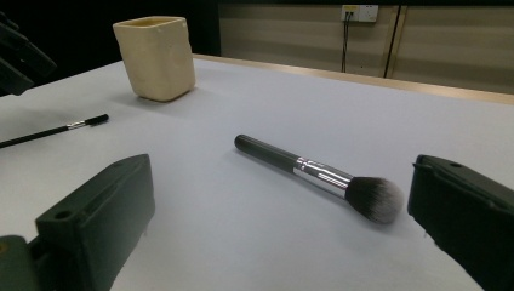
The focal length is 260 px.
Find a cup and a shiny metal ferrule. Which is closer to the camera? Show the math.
Cup: pixel (152, 38), depth: about 34.3 cm
Shiny metal ferrule: pixel (329, 178), depth: about 21.8 cm
Depths: 21.8 < 34.3
Closer to the camera: shiny metal ferrule
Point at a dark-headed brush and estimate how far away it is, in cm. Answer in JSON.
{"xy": [371, 194], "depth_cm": 18.9}
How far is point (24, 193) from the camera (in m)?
0.244
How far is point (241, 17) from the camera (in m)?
1.626
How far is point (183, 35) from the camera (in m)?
0.379
